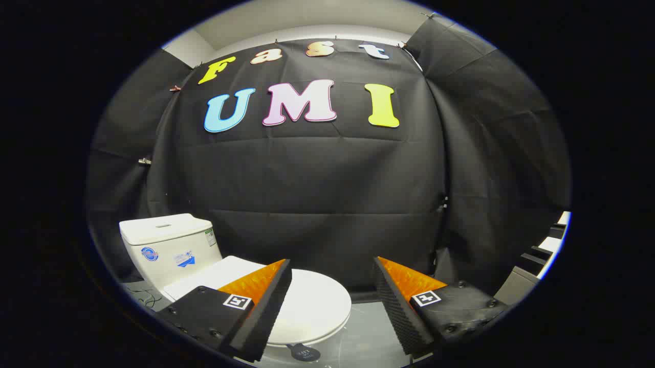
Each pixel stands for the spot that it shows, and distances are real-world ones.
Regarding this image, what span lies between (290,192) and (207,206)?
526 millimetres

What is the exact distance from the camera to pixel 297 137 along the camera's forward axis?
2.359 ft

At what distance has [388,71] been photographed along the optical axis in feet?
2.303

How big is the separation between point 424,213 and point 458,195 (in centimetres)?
20.5

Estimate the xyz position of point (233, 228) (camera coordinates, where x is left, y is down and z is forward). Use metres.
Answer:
(0.521, 0.256, 0.731)

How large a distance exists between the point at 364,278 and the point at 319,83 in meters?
1.229

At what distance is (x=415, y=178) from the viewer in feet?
2.355

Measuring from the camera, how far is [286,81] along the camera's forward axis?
70.6 centimetres

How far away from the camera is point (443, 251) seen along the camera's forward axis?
67.2 centimetres

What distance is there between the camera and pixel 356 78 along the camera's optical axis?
70.6 cm

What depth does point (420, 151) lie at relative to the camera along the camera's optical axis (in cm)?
70.8

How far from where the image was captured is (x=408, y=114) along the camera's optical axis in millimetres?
708

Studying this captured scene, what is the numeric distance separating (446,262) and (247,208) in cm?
109.5

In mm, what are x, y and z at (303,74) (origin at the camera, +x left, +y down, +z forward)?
(164, -725, 708)

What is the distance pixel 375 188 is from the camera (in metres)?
0.729

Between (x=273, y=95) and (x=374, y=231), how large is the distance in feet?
3.125

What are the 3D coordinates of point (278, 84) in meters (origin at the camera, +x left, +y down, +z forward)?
(0.297, -0.654, 0.704)

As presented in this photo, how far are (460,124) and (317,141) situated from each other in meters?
0.717
